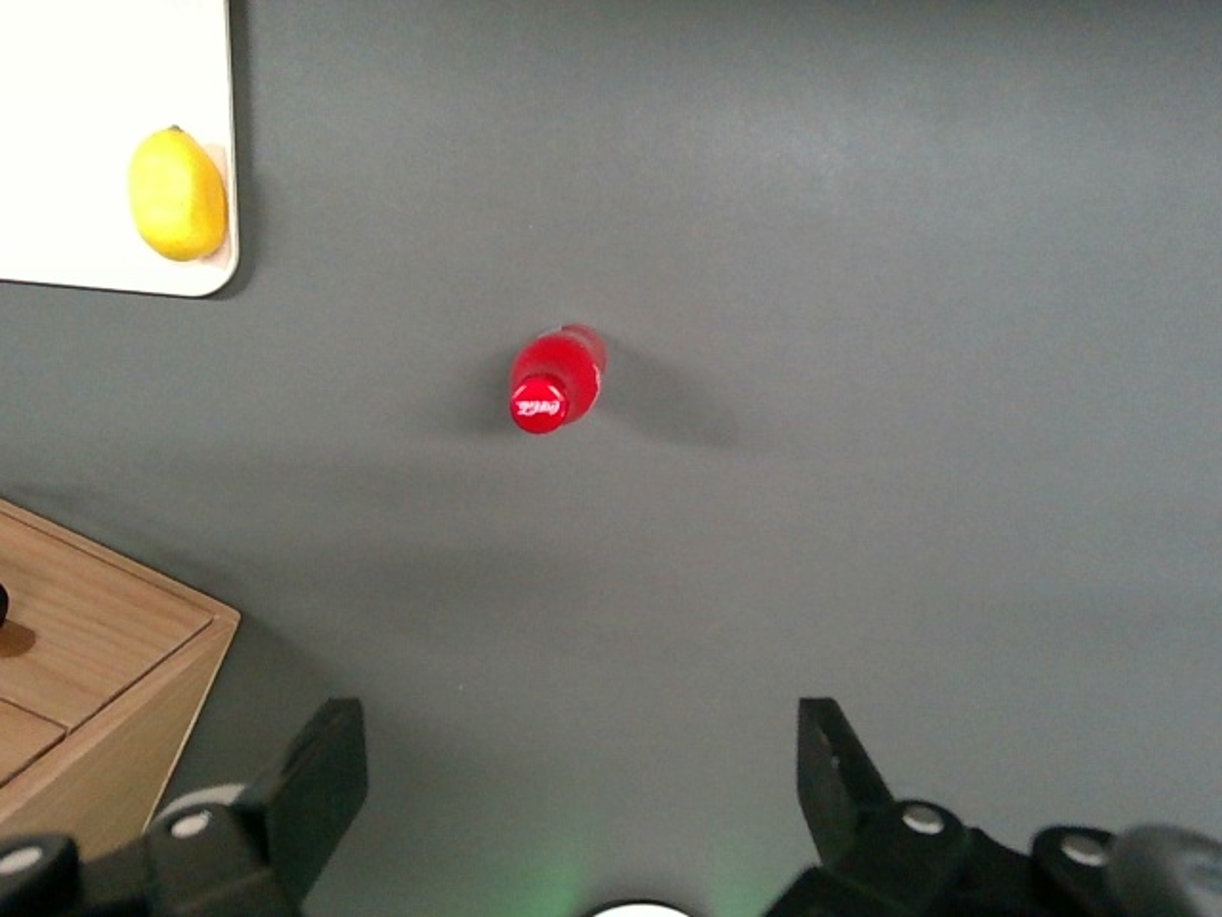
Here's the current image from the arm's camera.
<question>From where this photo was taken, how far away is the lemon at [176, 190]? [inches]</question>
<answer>18.3 in</answer>
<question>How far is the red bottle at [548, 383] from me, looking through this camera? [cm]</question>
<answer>36.3 cm</answer>
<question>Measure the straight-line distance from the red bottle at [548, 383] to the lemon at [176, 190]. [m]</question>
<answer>0.300 m</answer>
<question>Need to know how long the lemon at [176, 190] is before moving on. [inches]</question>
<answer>3.3 in</answer>
